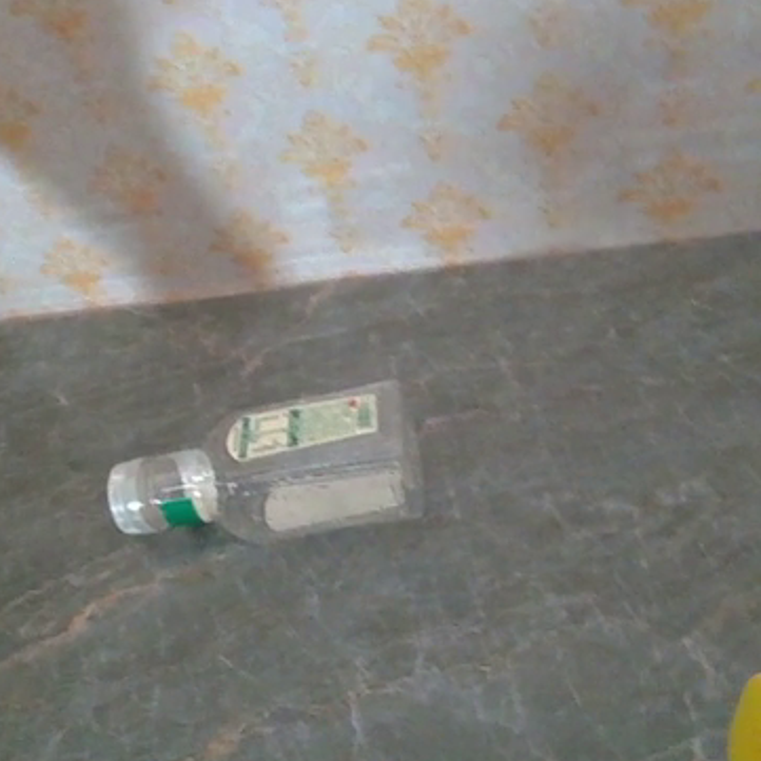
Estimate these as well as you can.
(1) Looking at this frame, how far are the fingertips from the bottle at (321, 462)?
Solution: Roughly 309 mm.
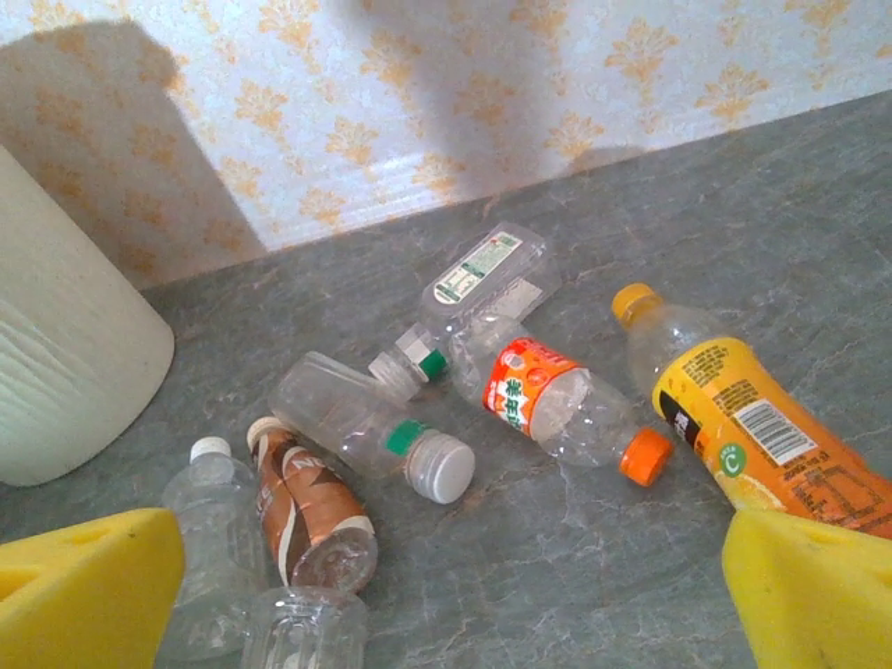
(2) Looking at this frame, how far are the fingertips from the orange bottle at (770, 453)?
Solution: Roughly 216 mm.
